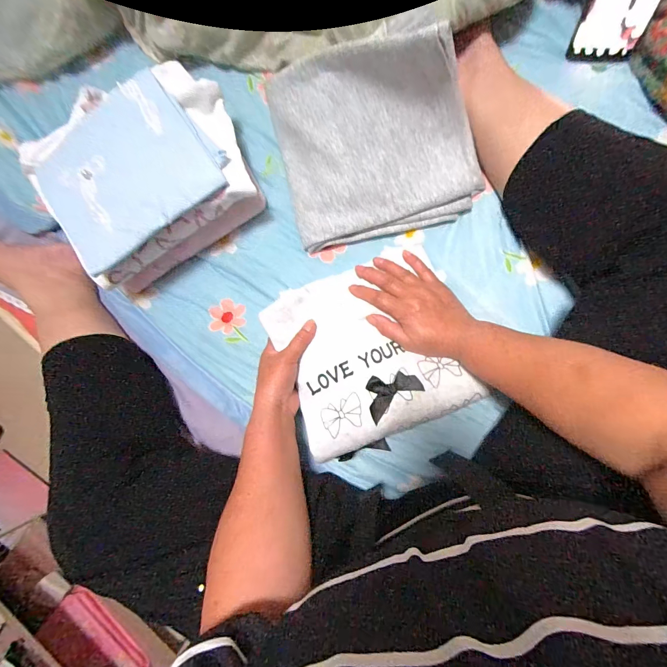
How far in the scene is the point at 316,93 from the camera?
0.426 meters

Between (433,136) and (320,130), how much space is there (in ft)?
0.472

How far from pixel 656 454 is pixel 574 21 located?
54.7 cm

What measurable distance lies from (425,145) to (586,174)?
18.5 cm

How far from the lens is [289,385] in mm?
416

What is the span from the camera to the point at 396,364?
1.408 feet

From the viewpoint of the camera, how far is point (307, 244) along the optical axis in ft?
1.557

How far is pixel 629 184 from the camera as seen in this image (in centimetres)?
36.5

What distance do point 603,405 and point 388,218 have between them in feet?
1.018

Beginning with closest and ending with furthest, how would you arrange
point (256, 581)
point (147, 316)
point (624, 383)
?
1. point (624, 383)
2. point (256, 581)
3. point (147, 316)

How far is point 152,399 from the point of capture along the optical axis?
0.551m

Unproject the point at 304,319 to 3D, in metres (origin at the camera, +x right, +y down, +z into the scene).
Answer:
(-0.038, -0.018, 0.444)

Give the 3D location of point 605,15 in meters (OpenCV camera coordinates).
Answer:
(0.336, -0.393, 0.421)

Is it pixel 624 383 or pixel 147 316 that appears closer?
pixel 624 383

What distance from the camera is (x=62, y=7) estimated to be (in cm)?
46.8

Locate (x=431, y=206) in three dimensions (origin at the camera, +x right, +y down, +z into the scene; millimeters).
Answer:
(126, -163, 437)

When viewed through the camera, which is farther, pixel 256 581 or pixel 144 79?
pixel 144 79

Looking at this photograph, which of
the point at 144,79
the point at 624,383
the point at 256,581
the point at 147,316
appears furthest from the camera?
the point at 147,316

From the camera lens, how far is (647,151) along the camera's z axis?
346 millimetres

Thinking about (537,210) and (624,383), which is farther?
(537,210)

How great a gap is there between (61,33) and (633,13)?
76.6cm

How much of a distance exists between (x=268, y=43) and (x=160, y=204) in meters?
0.293

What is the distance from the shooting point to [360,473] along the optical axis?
0.450 m
